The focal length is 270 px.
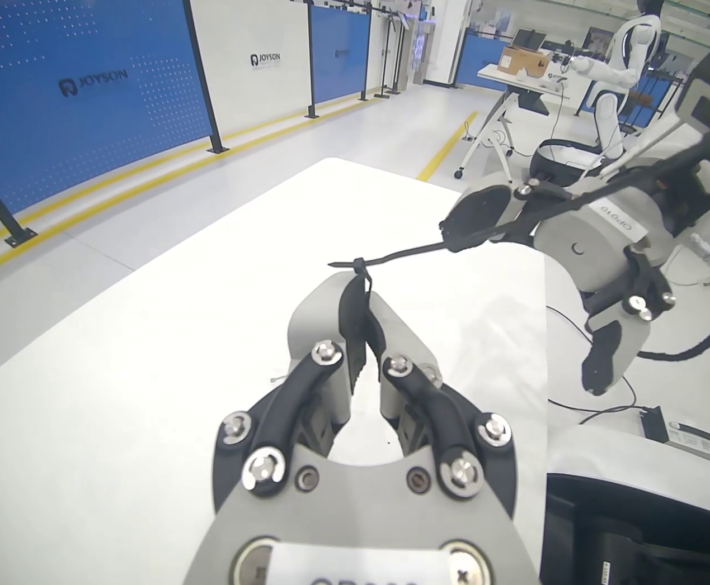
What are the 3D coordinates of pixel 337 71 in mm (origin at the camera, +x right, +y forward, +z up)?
(-213, 3066, 2615)

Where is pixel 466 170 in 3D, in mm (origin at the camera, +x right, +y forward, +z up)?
(977, 2304, 1074)

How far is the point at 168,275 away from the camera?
0.40 meters

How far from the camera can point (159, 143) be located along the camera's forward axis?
69.26 inches

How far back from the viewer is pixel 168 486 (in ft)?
0.74

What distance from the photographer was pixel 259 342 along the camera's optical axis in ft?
1.10

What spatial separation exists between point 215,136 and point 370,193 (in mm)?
2139

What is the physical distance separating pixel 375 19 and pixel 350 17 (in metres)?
0.69

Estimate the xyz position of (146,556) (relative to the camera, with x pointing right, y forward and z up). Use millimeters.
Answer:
(-165, 193, -208)

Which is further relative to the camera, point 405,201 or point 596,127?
point 596,127

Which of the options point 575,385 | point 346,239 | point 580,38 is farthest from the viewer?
point 580,38

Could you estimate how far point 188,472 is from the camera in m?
0.24

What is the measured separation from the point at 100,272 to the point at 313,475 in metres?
1.68

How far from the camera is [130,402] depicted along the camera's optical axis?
27.2cm

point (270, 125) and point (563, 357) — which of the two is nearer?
point (563, 357)

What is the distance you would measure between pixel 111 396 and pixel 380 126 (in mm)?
3467

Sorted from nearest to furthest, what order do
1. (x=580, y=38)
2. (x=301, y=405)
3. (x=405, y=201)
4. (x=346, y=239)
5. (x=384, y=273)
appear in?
(x=301, y=405), (x=384, y=273), (x=346, y=239), (x=405, y=201), (x=580, y=38)

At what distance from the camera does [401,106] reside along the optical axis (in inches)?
147.04

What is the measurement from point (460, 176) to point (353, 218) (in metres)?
2.01

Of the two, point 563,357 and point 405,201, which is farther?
point 563,357

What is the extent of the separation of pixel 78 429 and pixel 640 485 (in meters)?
0.88

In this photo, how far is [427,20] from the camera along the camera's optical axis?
4.14 metres

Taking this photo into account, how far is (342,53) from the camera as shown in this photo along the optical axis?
2.99 meters
